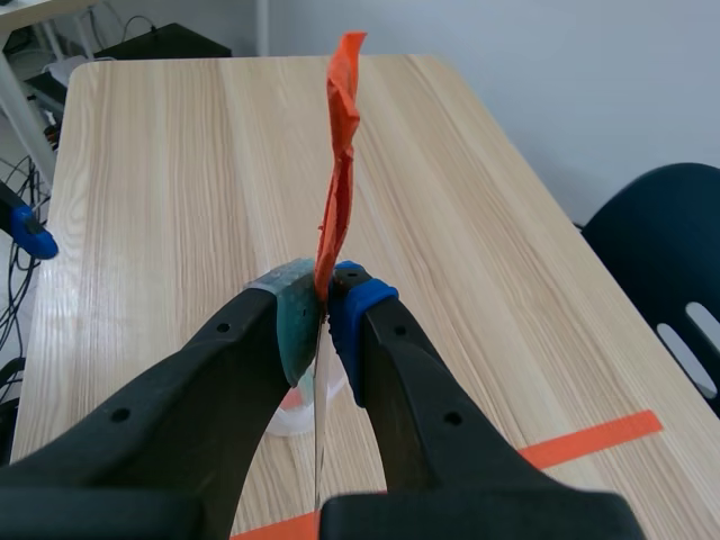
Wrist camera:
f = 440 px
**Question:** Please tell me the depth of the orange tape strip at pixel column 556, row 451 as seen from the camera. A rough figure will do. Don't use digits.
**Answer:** thirty-eight centimetres

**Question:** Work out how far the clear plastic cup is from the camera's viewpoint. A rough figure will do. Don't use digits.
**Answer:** thirty-seven centimetres

